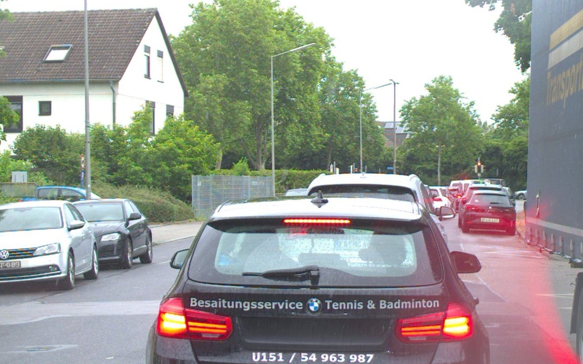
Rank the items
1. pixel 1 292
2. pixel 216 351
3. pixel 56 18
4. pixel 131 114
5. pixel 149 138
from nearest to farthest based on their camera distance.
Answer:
pixel 216 351 < pixel 1 292 < pixel 149 138 < pixel 131 114 < pixel 56 18

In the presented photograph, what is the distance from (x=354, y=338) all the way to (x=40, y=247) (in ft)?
54.5

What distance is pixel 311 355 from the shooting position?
7.03 metres

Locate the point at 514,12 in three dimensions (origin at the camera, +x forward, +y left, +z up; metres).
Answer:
(39.59, -5.84, 4.41)

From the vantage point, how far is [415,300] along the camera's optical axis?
7032mm

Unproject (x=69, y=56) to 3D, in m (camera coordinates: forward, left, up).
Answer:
(71.16, 10.39, 5.86)

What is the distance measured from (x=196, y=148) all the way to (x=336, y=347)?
192ft

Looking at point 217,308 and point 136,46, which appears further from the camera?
point 136,46

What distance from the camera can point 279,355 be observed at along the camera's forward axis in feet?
23.0

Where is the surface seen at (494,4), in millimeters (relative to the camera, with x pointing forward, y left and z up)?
(41184, -5525, 4817)

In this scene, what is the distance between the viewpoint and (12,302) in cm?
2047

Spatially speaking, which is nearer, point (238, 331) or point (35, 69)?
point (238, 331)

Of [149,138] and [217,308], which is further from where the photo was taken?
[149,138]

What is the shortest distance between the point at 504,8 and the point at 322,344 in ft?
114

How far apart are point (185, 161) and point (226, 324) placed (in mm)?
58201

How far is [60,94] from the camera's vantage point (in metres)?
70.3

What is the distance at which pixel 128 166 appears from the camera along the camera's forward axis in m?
66.3

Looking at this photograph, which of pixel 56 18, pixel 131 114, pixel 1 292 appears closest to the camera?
pixel 1 292

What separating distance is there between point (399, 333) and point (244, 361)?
2.40 feet

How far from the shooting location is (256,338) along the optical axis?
22.9 ft

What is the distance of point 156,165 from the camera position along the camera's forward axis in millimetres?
64593

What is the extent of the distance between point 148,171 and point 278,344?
5755cm

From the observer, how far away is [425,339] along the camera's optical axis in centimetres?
703
